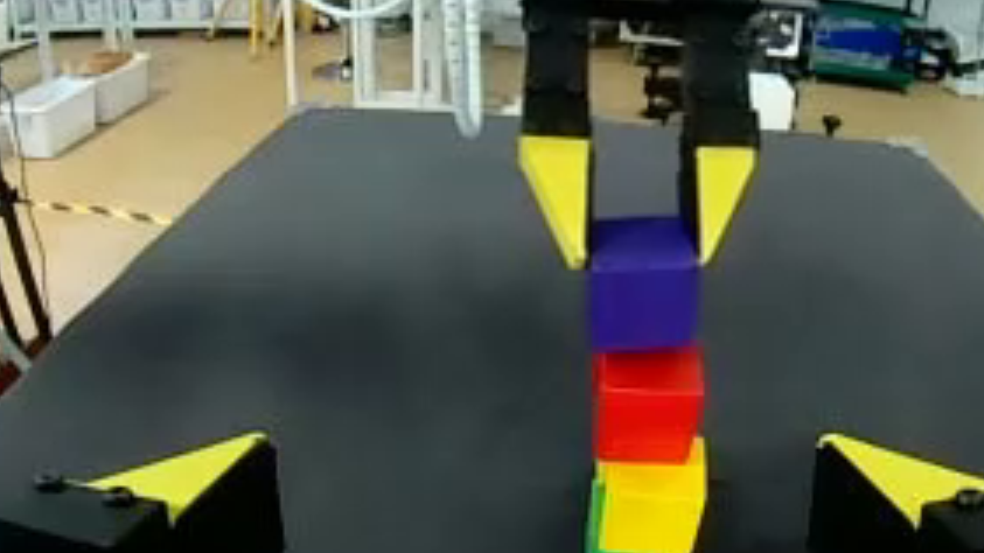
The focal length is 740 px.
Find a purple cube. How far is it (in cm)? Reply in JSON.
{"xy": [639, 257], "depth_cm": 21.0}
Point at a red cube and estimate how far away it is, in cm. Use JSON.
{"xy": [646, 390], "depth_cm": 20.8}
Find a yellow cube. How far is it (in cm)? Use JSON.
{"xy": [656, 502], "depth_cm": 20.8}
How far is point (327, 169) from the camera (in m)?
0.63
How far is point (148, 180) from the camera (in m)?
2.36
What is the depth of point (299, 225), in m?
0.53
